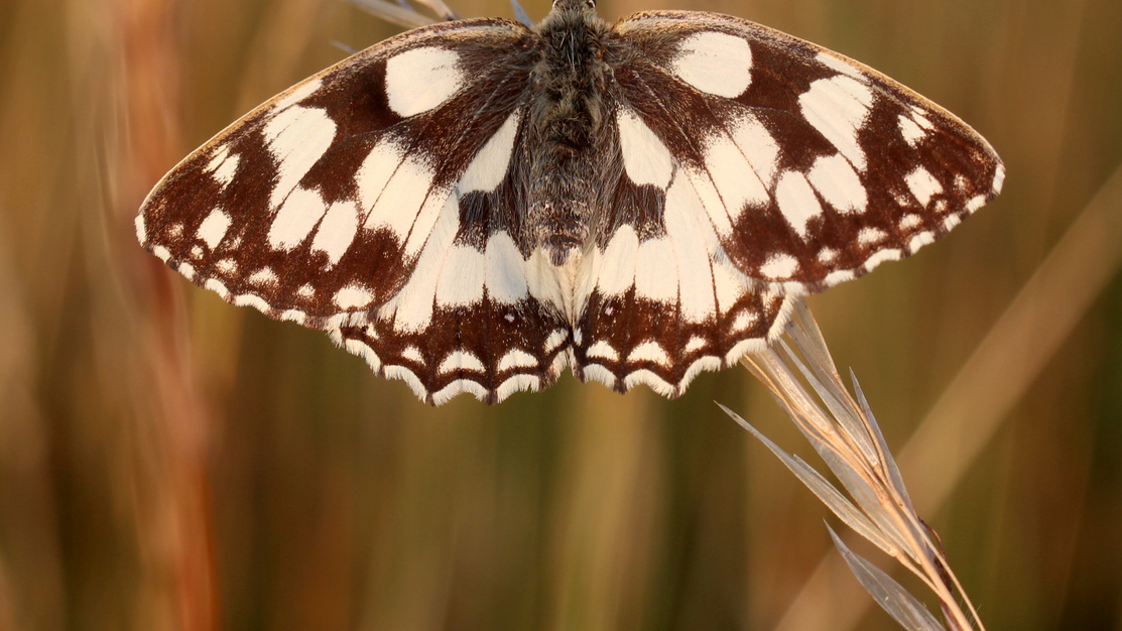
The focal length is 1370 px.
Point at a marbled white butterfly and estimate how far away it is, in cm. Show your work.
Position in the image: (566, 193)
Opposite edges: (136, 229), (1000, 163)
Apparent size = √((1000 - 136)² + (229 - 163)²) = 867 px
True size ≈ 5.0 cm
Depth = focal length × true size / apparent size = 1370 × 5.0 / 867 = 7.9 cm
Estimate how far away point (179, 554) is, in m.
0.071
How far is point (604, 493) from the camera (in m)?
0.081
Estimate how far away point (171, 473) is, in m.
0.072
